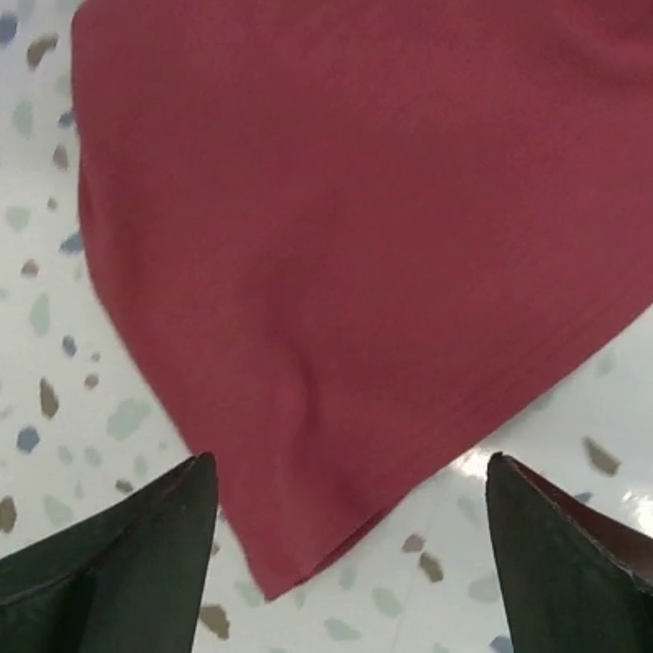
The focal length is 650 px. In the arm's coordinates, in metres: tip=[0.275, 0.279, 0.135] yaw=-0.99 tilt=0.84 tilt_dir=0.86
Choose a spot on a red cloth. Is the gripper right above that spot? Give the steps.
Red cloth: at (378, 210)
Going straight down, the gripper lands at: (441, 414)
Gap right in the picture ≈ -0.024 m
Gap up in the picture ≈ 0.082 m
Picture right, in the arm's axes = (cos(yaw), sin(yaw)) = (cos(-0.99), sin(-0.99)) = (0.549, -0.836)
Picture up, in the arm's axes = (-sin(yaw), cos(yaw)) = (0.836, 0.549)
Move = gap right × picture right + gap up × picture up = -0.024 × (0.549, -0.836) + 0.082 × (0.836, 0.549) = (0.055, 0.065) m
New position = tip + move = (0.275, 0.279) + (0.055, 0.065) = (0.330, 0.344) m
Length of the move = √(0.055² + 0.065²) = 0.085 m
Lined up (within 0.02 m)? 0.085 ≥ 0.02, so no
